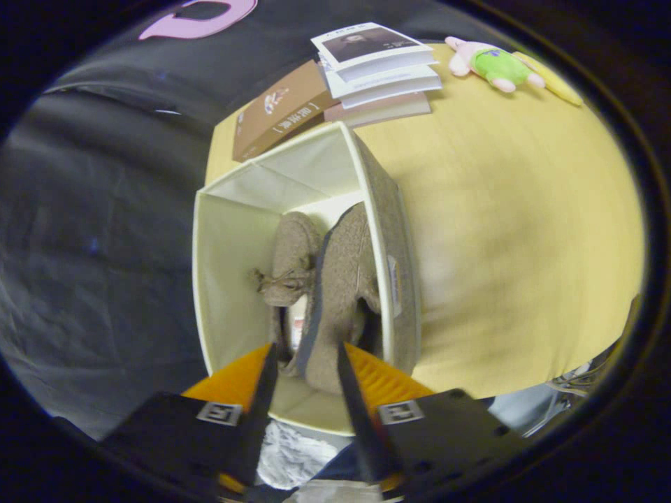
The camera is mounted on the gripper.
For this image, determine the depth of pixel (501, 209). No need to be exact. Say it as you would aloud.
Twenty-three centimetres

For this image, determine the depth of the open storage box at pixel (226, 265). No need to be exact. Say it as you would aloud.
Twenty-five centimetres

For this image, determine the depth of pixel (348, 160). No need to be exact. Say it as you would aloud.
Twenty-one centimetres

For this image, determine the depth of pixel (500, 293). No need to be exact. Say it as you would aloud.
Twenty-two centimetres

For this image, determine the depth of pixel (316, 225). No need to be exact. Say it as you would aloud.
Thirty-three centimetres

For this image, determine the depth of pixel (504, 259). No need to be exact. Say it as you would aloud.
Twenty-two centimetres

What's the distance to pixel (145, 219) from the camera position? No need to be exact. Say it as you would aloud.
Forty-seven centimetres

